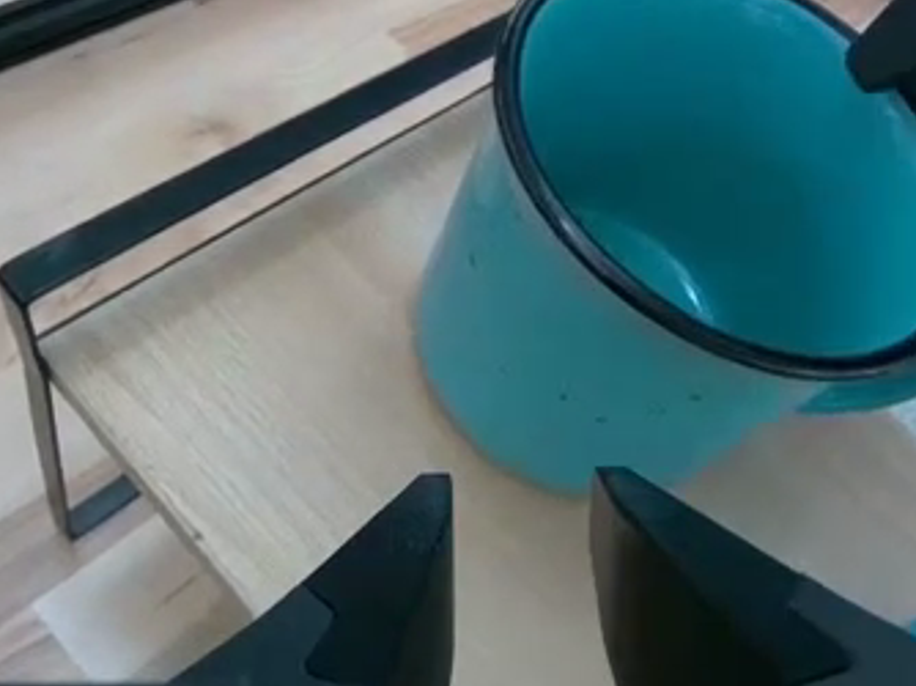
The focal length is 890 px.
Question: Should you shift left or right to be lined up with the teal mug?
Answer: right

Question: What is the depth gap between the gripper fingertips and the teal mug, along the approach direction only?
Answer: 140 millimeters

